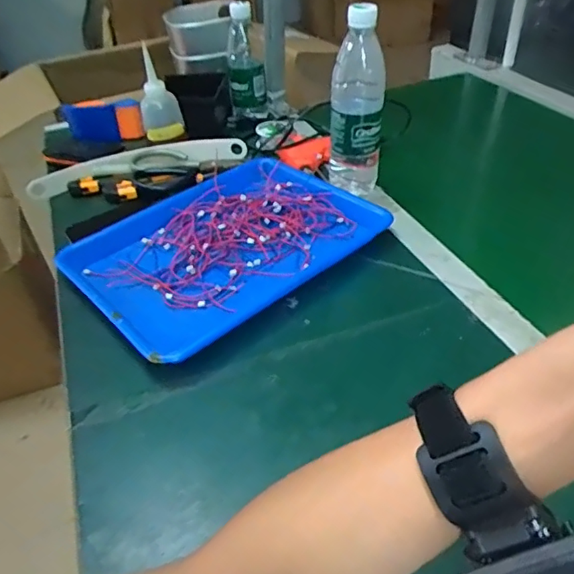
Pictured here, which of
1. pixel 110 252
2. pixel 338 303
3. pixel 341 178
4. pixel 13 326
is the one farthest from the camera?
pixel 13 326

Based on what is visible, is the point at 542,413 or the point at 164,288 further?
the point at 164,288

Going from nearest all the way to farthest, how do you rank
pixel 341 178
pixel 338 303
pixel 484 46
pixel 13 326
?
pixel 338 303 < pixel 341 178 < pixel 484 46 < pixel 13 326

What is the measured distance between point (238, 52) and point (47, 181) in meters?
0.37

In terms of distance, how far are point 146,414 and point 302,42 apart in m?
1.13

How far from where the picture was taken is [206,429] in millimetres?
441

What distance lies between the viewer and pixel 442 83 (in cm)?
109.1

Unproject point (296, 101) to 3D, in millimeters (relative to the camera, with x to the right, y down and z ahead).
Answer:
(23, -437, 1250)

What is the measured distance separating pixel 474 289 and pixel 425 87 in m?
0.68

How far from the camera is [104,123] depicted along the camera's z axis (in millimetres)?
878

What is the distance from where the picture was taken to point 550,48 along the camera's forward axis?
989 mm

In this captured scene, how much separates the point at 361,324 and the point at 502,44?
2.574 ft

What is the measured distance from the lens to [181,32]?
889 mm

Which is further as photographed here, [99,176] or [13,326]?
[13,326]

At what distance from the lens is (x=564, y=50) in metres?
0.97

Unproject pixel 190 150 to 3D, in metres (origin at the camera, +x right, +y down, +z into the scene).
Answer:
(-0.145, -0.205, 0.788)

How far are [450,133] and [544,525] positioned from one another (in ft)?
3.40

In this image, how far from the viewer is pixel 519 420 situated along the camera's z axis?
21.7 cm

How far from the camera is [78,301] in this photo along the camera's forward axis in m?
0.61

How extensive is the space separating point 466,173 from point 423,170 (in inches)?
3.85

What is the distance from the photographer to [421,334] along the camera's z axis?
520 millimetres

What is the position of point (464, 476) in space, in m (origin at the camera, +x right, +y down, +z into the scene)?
(0.074, 0.079, 0.222)

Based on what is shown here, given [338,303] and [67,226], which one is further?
[67,226]
